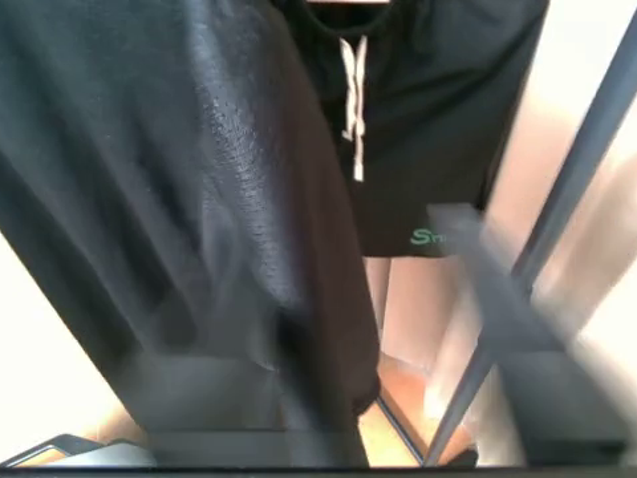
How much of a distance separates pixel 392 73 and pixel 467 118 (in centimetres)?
10.0

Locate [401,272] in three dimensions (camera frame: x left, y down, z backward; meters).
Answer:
(-0.160, 0.065, -0.819)

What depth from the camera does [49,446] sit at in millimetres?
819

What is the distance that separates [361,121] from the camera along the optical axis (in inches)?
18.48

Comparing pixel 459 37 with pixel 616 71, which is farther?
pixel 459 37

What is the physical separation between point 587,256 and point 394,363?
0.752 m

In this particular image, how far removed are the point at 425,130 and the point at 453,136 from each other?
0.033m

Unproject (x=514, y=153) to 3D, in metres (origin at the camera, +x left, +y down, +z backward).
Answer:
(-0.228, -0.100, -0.491)

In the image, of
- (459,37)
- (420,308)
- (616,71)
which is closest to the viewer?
(616,71)

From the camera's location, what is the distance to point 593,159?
0.243m

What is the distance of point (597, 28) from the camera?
0.370 metres

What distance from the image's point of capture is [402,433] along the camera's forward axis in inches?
41.37

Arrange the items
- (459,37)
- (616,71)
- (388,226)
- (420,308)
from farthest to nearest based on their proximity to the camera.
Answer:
(420,308)
(388,226)
(459,37)
(616,71)

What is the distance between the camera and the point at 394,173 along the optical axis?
52.6 centimetres

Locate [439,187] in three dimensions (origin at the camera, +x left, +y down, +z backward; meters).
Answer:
(-0.155, -0.065, -0.541)

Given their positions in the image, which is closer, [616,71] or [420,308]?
[616,71]

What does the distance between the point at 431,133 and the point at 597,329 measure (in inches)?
11.90

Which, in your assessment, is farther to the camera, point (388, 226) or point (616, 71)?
point (388, 226)

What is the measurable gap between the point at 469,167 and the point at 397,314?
474 mm

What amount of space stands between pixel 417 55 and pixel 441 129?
0.090 metres

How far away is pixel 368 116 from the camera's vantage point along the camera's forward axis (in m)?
0.468

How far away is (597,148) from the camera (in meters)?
0.237

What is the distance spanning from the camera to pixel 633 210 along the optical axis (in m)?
0.406
